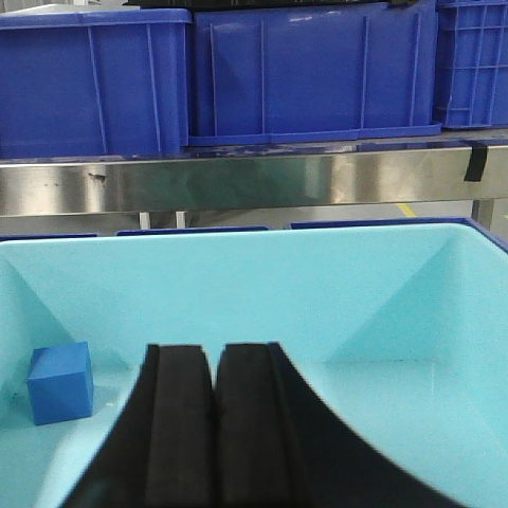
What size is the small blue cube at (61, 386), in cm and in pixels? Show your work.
Actual size ≈ 4.6 cm
Endpoints: (54, 346), (67, 419)
Apparent size = √((67 − 54)² + (419 − 346)²) = 74 px
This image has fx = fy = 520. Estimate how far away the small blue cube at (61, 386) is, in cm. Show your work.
Depth = focal length × actual size / apparent size = 520 × 4.6 / 74 = 32.3 cm
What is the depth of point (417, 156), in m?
0.55
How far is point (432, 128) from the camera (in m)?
0.71
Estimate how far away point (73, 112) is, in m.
0.62
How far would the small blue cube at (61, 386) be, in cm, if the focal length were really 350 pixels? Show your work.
Depth = focal length × actual size / apparent size = 350 × 4.6 / 74 = 21.8 cm
